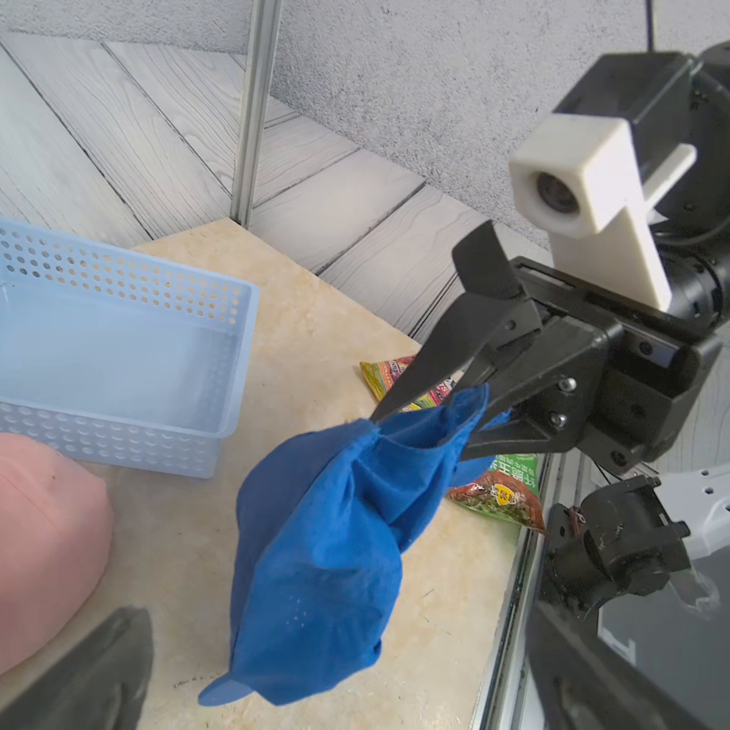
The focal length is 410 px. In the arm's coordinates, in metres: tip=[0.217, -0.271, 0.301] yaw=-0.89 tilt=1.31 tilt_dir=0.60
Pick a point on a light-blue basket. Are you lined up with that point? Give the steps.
Light-blue basket: at (15, 406)
Where the gripper would land, going straight down: below the picture
Gap right in the picture ~ -0.206 m
Gap up in the picture ~ 0.199 m
Picture right, in the arm's axes = (cos(yaw), sin(yaw)) = (cos(-0.89), sin(-0.89)) = (0.629, -0.777)
Picture up, in the arm's axes = (-sin(yaw), cos(yaw)) = (0.777, 0.629)
Move = gap right * picture right + gap up * picture up = -0.206 * (0.629, -0.777) + 0.199 * (0.777, 0.629) = (0.025, 0.285) m
Goal = tip + move = (0.217, -0.271) + (0.025, 0.285) = (0.242, 0.014) m
Distance to move = sqrt(0.025**2 + 0.285**2) = 0.286 m
Lined up (within 0.02 m)? 0.286 >= 0.02, so no
